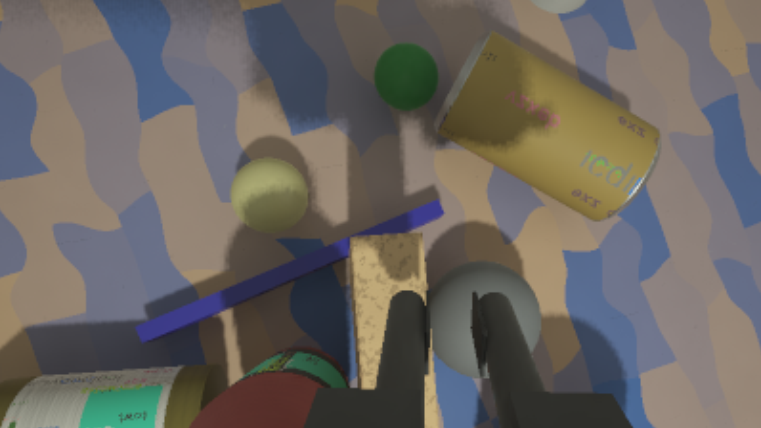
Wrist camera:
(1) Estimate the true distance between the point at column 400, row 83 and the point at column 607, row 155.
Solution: 12.4 cm.
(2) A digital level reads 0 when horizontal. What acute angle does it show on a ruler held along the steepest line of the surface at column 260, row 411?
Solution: 65 degrees.
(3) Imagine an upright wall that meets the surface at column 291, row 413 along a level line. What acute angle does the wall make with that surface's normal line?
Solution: 65 degrees.
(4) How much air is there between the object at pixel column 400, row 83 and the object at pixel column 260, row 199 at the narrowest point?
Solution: 6.9 cm.
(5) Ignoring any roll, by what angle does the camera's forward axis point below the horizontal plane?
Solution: 80 degrees.
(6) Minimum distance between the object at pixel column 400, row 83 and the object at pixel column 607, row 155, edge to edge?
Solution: 0.8 cm.
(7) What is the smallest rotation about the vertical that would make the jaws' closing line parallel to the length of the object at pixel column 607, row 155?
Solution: 26 degrees.
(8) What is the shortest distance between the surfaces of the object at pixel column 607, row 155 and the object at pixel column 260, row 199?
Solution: 8.3 cm.
